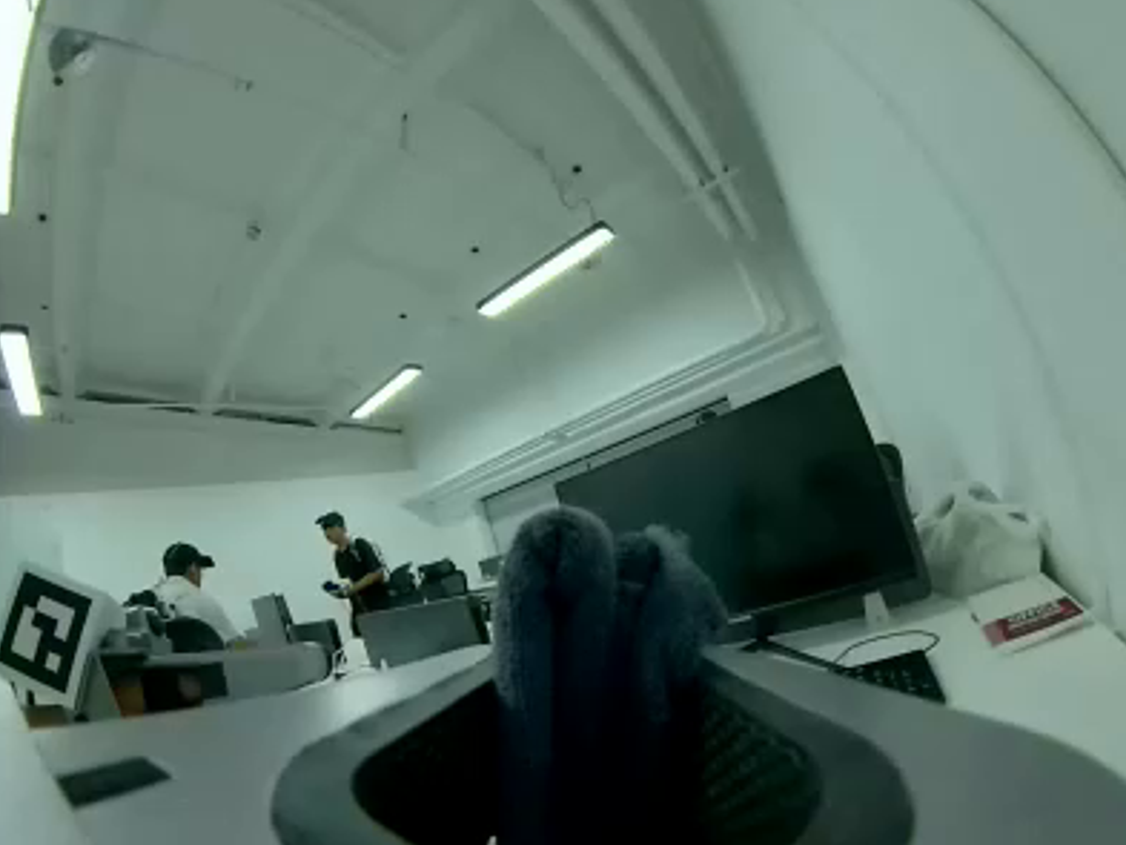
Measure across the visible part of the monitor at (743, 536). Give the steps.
Actual size: about 34.7 cm
Opposite edges: (699, 424), (773, 610)
Size in the image = sqrt((773 - 699)^2 + (610 - 424)^2) = 200 px
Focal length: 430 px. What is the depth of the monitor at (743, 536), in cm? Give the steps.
Distance from the camera = focal length * actual size / size in the image = 430 * 34.7 / 200 = 74.6 cm
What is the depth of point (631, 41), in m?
1.452
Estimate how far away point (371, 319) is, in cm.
378.4
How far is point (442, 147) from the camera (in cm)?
232.0
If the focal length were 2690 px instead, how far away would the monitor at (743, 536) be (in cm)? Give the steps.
Distance from the camera = focal length * actual size / size in the image = 2690 * 34.7 / 200 = 466.7 cm
